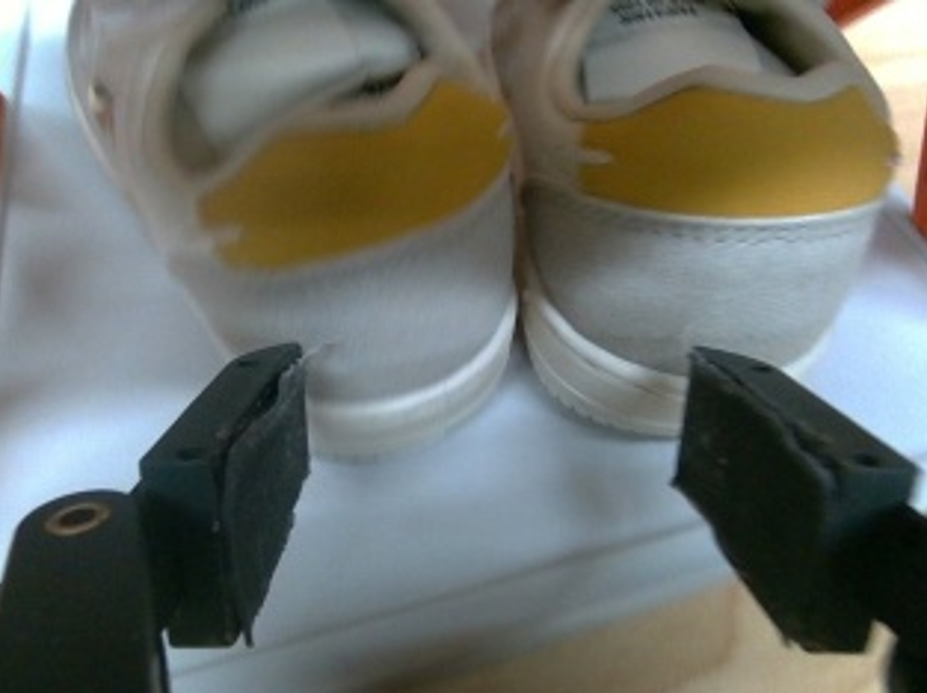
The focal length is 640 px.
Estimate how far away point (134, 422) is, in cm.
13.4
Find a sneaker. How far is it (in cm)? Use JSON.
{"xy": [700, 108], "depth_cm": 9.1}
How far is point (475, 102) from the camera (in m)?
0.09
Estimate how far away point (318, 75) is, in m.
0.11
